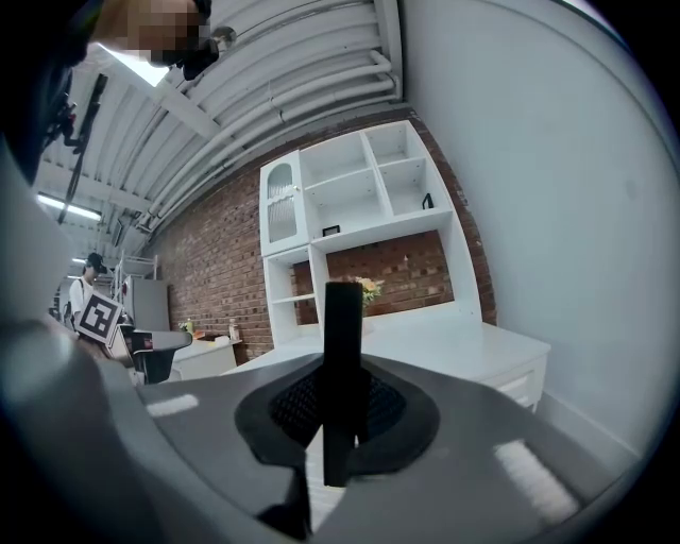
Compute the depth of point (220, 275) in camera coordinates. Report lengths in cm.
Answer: 129.8cm.
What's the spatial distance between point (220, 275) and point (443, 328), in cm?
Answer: 173.3cm.
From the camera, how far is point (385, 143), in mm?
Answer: 836mm.
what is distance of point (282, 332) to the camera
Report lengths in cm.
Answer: 80.8cm.
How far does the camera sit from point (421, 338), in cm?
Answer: 57.7cm.
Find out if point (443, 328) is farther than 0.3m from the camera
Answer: Yes.
